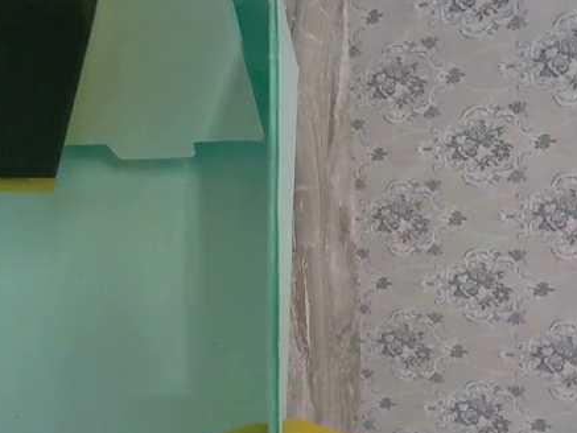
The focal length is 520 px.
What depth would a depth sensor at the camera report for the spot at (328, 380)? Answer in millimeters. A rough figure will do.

Around 388 mm.

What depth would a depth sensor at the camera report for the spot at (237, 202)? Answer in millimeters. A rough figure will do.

Around 140 mm.

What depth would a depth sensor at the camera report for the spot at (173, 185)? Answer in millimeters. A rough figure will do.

Around 138 mm.

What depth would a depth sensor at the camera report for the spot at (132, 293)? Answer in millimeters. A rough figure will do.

Around 136 mm.

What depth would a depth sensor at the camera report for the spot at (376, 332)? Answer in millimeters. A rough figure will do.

Around 478 mm.

